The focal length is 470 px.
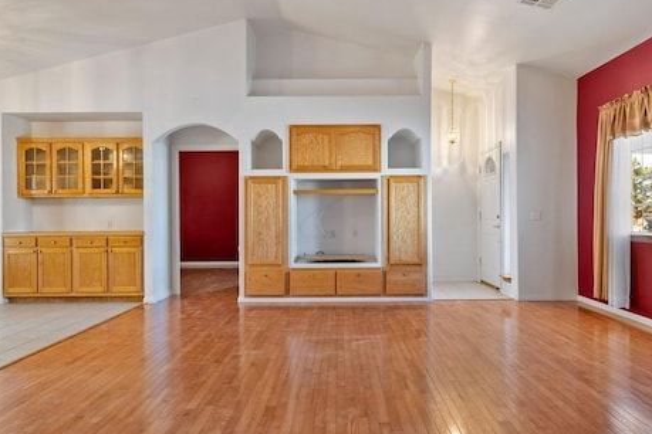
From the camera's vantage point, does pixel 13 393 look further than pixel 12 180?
No

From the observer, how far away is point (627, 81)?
17.0 feet

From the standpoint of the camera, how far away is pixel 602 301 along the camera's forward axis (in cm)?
571

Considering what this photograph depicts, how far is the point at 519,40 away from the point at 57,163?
260 inches

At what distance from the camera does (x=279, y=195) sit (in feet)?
21.4

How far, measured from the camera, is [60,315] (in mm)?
5858

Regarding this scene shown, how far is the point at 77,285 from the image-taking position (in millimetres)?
6749

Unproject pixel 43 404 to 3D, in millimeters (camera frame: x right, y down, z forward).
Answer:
(-1780, 1186, 2995)

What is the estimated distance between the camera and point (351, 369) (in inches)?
143

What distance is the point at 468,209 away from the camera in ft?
26.6

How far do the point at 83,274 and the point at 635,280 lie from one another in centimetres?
707

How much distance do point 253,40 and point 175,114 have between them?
5.45 feet

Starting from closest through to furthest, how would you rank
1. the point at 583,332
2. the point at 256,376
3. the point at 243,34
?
the point at 256,376 → the point at 583,332 → the point at 243,34

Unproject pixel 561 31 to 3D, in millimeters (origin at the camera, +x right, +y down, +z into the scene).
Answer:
(2602, -2044, 5103)

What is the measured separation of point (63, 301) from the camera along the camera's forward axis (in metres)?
6.81

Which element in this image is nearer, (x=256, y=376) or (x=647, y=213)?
(x=256, y=376)

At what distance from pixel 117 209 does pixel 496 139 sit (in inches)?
234

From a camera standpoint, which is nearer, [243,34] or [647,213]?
[647,213]

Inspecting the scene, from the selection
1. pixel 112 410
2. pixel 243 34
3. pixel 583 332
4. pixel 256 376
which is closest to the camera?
pixel 112 410

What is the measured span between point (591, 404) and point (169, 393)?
2697 mm

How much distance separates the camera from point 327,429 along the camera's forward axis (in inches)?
101

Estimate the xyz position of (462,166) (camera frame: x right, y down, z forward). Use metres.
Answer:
(2.38, -0.88, 8.11)

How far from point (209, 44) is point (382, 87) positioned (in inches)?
100
